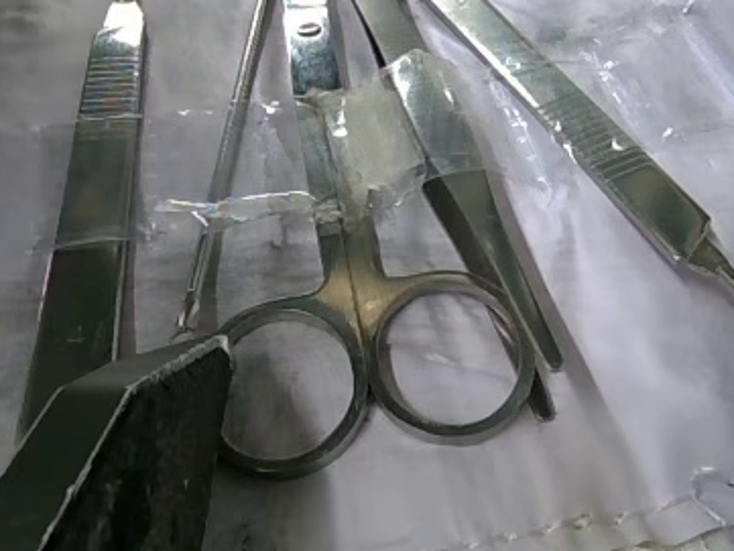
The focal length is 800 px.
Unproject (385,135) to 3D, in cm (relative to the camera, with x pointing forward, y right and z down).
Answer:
(12.4, 0.3, -2.2)

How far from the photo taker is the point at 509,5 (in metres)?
0.143

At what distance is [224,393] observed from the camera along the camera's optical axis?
0.091 m

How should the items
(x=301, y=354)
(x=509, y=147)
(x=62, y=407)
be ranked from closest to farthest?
1. (x=62, y=407)
2. (x=301, y=354)
3. (x=509, y=147)

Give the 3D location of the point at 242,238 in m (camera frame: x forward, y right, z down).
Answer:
(0.112, -0.017, -0.005)

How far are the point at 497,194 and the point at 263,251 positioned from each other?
3.4 centimetres

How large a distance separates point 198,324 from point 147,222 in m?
0.020

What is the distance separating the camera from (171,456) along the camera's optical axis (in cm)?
7.8

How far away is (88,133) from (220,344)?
0.053m

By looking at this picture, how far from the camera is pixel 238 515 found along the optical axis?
8.5 centimetres

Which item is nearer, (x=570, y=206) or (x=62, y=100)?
(x=570, y=206)

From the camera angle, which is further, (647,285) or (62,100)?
(62,100)

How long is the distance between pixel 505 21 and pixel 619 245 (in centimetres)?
5.2

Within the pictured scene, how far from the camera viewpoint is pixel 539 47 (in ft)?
0.439

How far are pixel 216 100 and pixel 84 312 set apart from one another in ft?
0.151

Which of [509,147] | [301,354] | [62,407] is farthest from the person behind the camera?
[509,147]

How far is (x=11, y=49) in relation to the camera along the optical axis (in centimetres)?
14.0

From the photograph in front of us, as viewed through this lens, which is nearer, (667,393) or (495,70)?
(667,393)

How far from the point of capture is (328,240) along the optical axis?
0.110 m

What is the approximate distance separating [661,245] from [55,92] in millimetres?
97

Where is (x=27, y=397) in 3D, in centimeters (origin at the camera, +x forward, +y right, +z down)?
(9.5, -3.9, 1.4)

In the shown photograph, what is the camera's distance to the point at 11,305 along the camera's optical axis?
104 millimetres

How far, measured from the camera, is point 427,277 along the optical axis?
0.103m
